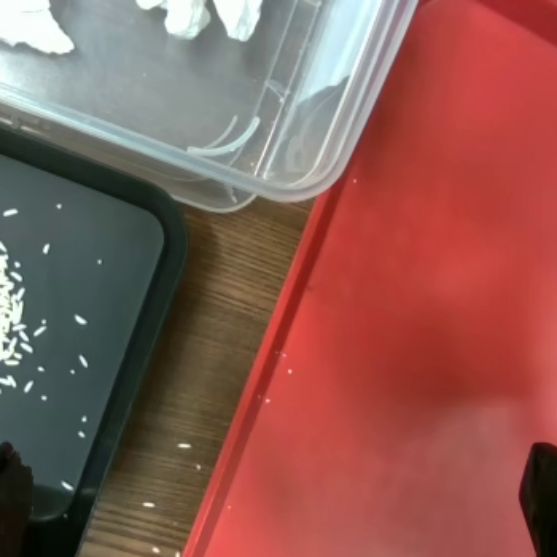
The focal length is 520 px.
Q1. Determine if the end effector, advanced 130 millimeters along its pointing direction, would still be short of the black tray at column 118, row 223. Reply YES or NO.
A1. YES

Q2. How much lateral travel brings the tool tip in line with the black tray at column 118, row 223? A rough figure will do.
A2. Should be 3 inches left.

